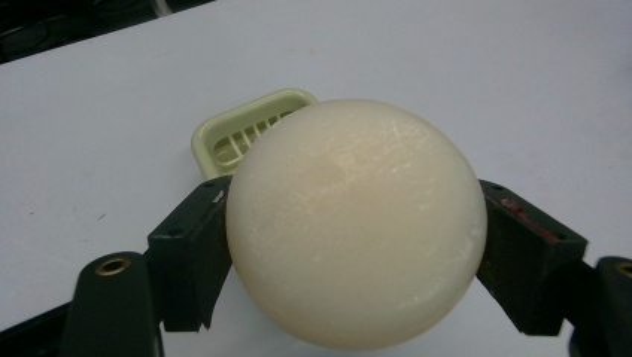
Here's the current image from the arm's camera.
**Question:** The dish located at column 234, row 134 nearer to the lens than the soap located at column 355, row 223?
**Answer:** No

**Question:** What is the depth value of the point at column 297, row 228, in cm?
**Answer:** 7.1 cm

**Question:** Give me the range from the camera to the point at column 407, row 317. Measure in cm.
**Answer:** 6.6 cm

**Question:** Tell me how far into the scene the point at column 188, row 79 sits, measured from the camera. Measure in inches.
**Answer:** 10.4 in

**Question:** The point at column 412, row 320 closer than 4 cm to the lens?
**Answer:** No

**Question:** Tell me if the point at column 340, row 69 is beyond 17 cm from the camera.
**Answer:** Yes

